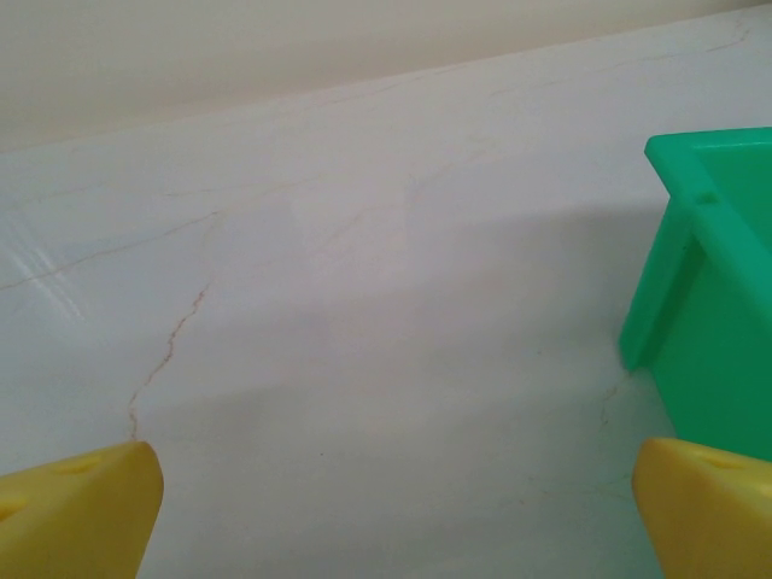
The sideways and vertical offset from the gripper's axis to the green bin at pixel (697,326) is 0.091 meters right and 0.001 meters up.
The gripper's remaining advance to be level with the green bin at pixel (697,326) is 0.053 meters.
